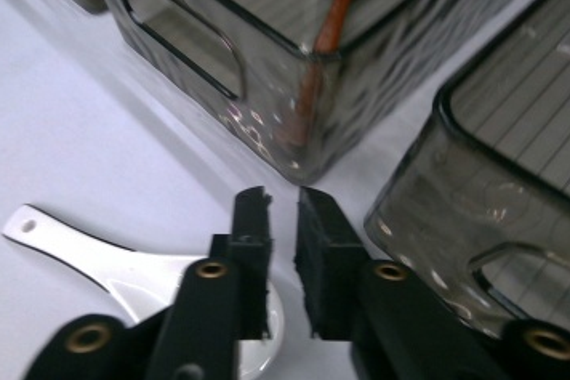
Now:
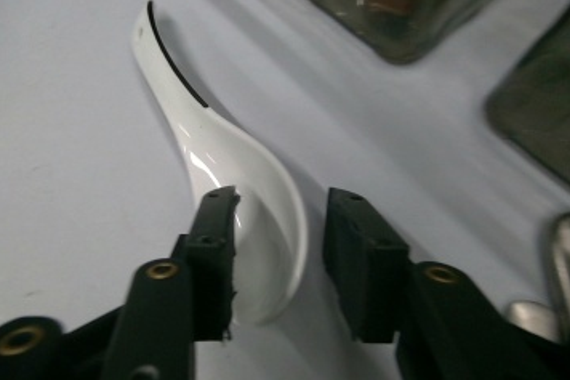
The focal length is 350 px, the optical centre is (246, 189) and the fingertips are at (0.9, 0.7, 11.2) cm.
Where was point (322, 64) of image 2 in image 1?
[239, 185]
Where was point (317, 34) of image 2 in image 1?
[234, 157]
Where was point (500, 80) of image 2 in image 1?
[378, 197]
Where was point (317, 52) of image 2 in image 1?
[236, 174]
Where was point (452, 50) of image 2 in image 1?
[342, 171]
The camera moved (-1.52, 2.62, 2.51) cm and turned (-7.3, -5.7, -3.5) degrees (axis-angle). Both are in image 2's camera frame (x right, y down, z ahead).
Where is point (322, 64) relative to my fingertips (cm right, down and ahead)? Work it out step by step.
In image 1: (239, 185)
Lens distortion: small
With the camera's turn undone = (239, 185) rotated by (7.3, 5.7, 3.5) degrees = (276, 141)
Shift in y = 141 - 64 = 77 px
Pixels from centre = 141 - 189 = -48 px
Depth = (focal length · move down - pixels from centre · move ahead) / shift = (350 · 2.62 - (-48) · 2.51) / 77 = (917 - (-120.48)) / 77 = 1037.48 / 77 = 13.5 cm
Right of the camera = (x - centre x) · depth / focal length = (322 - 246) · 13.5 / 350 = 2.9 cm
Down from the camera = (y - centre y) · depth / focal length = (64 - 189) · 13.5 / 350 = -4.8 cm
From the fingertips = (right, down, depth) - fingertips = (2.9, -4.8, 13.5) - (0.9, 0.7, 11.2) = (2.0, -5.5, 2.3) cm
Between the fingers? no
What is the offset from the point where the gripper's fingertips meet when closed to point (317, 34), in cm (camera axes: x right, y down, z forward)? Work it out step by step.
In image 1: (234, 157)
Lens distortion: small
With the camera's turn undone = (234, 157) rotated by (7.3, 5.7, 3.5) degrees = (272, 112)
Shift in y = 112 - 34 = 78 px
Pixels from centre = 112 - 189 = -77 px
Depth = (focal length · move down - pixels from centre · move ahead) / shift = (350 · 2.62 - (-77) · 2.51) / 78 = (917 - (-193.27)) / 78 = 1110.27 / 78 = 14.2 cm
Right of the camera = (x - centre x) · depth / focal length = (317 - 246) · 14.2 / 350 = 2.9 cm
Down from the camera = (y - centre y) · depth / focal length = (34 - 189) · 14.2 / 350 = -6.3 cm
From the fingertips = (right, down, depth) - fingertips = (2.9, -6.3, 14.2) - (0.9, 0.7, 11.2) = (2.0, -7.0, 3.0) cm
Between the fingers? no
